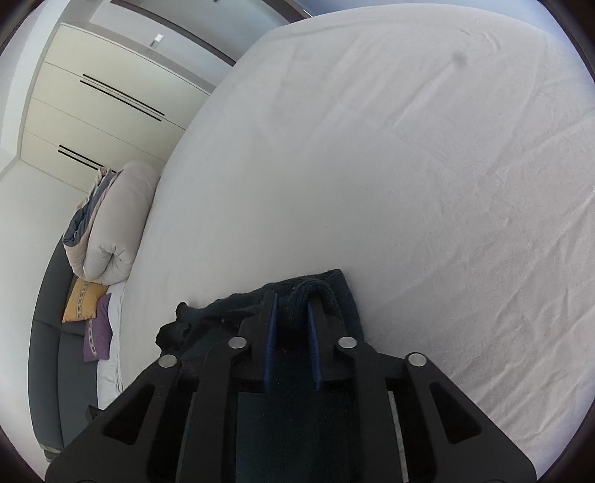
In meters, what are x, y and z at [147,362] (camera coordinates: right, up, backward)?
(-0.325, -0.259, -0.373)

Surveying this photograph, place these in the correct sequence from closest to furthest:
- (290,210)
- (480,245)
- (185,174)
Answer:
1. (480,245)
2. (290,210)
3. (185,174)

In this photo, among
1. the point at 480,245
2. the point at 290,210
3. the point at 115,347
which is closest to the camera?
the point at 480,245

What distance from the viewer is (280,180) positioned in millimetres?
219

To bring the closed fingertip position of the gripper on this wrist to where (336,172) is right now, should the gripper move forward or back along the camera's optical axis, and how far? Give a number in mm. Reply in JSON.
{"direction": "forward", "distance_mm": 38}

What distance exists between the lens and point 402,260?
113 mm

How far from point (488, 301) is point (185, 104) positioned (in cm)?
224.2

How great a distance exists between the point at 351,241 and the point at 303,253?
0.040 meters

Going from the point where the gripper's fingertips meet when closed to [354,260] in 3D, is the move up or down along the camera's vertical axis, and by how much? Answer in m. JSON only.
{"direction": "up", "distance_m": 0.026}

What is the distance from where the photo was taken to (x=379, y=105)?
0.154 m

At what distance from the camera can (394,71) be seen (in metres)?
0.151

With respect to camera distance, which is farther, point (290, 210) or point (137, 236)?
point (137, 236)

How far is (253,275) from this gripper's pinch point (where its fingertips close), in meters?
0.081

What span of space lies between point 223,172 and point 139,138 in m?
2.103

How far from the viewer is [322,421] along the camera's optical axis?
0.109m

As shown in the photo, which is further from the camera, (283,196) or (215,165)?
(215,165)

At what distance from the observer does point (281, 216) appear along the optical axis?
199 mm

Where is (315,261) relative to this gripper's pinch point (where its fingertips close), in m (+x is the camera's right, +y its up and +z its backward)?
(0.012, 0.024, -0.027)

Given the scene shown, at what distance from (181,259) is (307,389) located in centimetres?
31.3

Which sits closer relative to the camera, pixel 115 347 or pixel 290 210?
pixel 290 210

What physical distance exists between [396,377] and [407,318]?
42mm

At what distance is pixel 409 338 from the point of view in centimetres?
9.6

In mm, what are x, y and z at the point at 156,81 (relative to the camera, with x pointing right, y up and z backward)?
(-1194, 1384, -1326)

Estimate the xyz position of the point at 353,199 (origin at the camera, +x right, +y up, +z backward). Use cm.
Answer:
(3.8, 2.9, -14.8)

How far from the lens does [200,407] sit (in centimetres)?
4.6

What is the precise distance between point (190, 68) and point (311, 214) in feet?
7.954

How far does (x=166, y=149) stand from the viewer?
1849 millimetres
